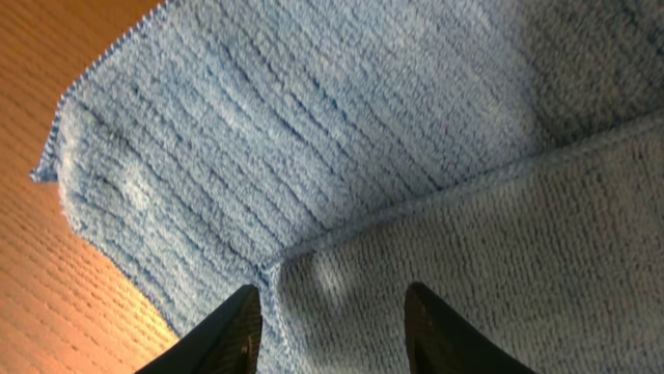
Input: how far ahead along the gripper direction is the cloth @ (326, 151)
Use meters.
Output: Roughly 0.033 m
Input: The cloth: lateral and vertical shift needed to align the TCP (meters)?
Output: 0.001 m left and 0.035 m up
